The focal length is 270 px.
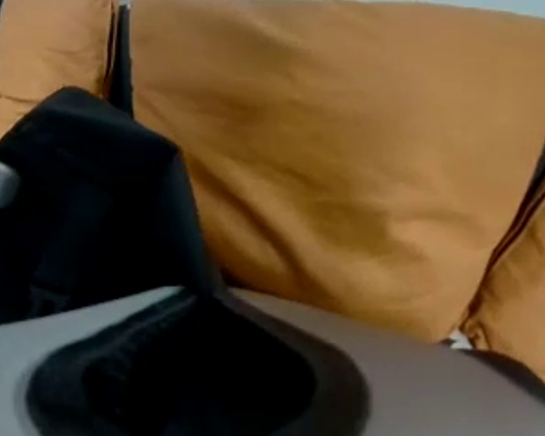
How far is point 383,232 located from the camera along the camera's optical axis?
26.2 centimetres

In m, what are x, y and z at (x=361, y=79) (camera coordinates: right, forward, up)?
(0.079, 0.211, 0.111)

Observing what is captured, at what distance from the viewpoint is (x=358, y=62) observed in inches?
8.19

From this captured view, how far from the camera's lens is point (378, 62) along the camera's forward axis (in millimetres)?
207

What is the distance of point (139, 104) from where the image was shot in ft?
1.015

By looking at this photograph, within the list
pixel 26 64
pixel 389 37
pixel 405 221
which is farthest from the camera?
pixel 26 64

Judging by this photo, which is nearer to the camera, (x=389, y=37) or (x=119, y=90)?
(x=389, y=37)

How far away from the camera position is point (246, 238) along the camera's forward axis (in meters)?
0.300

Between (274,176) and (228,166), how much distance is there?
0.163 ft

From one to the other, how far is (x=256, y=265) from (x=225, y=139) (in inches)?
5.46

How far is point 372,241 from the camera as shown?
0.266 metres

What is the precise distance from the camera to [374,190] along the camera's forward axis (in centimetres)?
24.7

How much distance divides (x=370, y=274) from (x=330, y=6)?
0.845 ft

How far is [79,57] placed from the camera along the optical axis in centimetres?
33.7

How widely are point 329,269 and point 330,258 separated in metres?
0.011

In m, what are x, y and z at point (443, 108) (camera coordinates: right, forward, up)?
(0.150, 0.213, 0.084)

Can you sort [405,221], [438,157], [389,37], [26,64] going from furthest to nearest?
1. [26,64]
2. [405,221]
3. [438,157]
4. [389,37]

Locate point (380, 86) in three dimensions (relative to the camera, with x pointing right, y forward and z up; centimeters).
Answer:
(9.4, 21.2, 10.4)

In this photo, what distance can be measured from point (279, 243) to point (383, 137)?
0.141 meters

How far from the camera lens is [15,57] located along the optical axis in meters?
0.327

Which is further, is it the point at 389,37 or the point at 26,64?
the point at 26,64

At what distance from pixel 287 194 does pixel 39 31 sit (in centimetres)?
53.4

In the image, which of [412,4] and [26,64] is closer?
[412,4]
